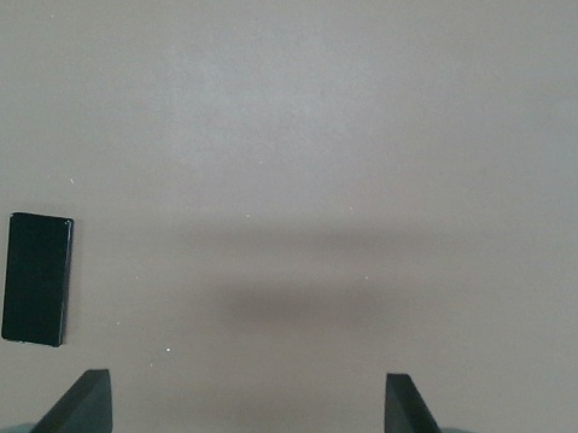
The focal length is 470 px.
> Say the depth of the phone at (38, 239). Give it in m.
Roughly 0.551 m from the viewpoint.
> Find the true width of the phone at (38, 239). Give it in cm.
About 7.4 cm.
